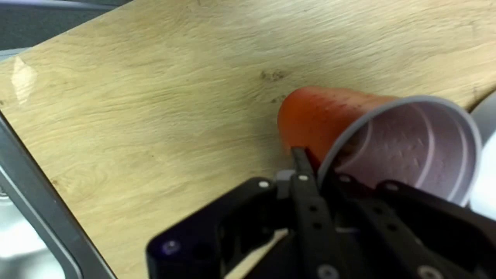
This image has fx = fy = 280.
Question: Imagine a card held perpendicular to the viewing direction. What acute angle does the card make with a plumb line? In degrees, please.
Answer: 66

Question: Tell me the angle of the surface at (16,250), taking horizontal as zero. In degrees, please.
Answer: 6

